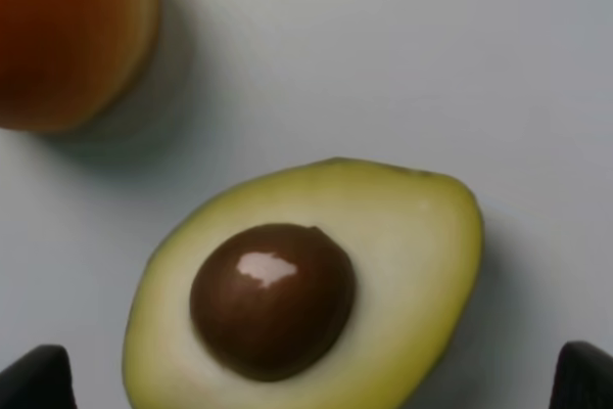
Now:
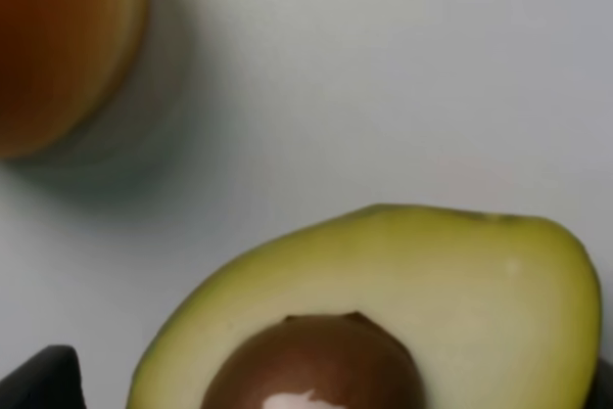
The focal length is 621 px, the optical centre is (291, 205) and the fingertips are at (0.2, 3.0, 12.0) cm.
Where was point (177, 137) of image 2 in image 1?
[180, 123]
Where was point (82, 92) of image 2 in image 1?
[107, 83]
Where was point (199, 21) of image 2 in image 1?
[199, 35]
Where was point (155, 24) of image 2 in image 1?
[165, 36]
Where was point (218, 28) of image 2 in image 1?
[213, 40]
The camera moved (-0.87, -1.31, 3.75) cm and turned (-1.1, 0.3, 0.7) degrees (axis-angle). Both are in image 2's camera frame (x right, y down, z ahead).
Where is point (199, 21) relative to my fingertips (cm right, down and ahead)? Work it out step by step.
Same point in image 1: (199, 35)
Lens distortion: small
Without the rotation = (199, 35) rotated by (1.1, -0.3, -0.7) degrees = (193, 23)
Disparity in x = 193 - 199 = -6 px, too small to triangulate
Estimated depth: about 14.5 cm
Right of the camera = (x - centre x) * depth / focal length = (199 - 291) * 14.5 / 621 = -2.1 cm
Down from the camera = (y - centre y) * depth / focal length = (21 - 205) * 14.5 / 621 = -4.3 cm
From the fingertips = (right, down, depth) - fingertips = (-2.1, -4.3, 14.5) - (0.2, 3.0, 12.0) = (-2.3, -7.3, 2.5) cm
Would closing now pinch that exact spot? no
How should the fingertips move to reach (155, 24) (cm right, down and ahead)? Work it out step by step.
Same point in image 1: (165, 36)
Lens distortion: small
Without the rotation = (165, 36) rotated by (1.1, -0.3, -0.7) degrees = (159, 25)
Disparity in x = 159 - 155 = 4 px, too small to triangulate
Estimated depth: about 14.6 cm
Right of the camera = (x - centre x) * depth / focal length = (155 - 291) * 14.6 / 621 = -3.2 cm
Down from the camera = (y - centre y) * depth / focal length = (24 - 205) * 14.6 / 621 = -4.3 cm
From the fingertips = (right, down, depth) - fingertips = (-3.2, -4.3, 14.6) - (0.2, 3.0, 12.0) = (-3.4, -7.3, 2.6) cm
Would closing now pinch that exact spot? no
